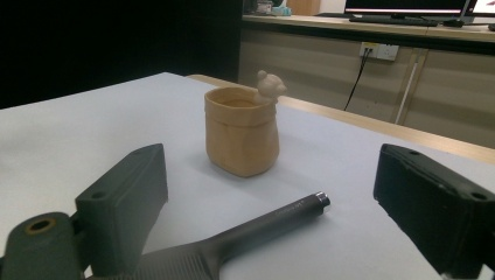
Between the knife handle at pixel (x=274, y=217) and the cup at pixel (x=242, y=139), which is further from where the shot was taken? the cup
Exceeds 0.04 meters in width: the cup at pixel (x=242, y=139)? yep
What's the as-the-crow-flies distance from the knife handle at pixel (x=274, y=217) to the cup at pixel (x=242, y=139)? 8.3 centimeters
